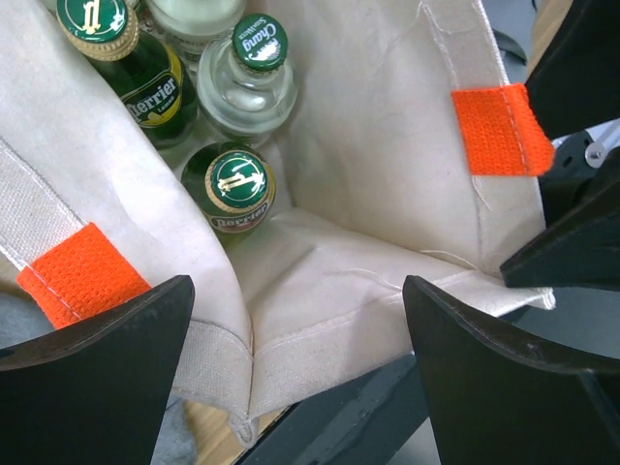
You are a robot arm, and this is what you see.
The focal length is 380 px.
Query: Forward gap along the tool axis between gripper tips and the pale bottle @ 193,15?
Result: about 164 mm
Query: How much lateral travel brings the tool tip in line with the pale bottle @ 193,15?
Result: left: 65 mm
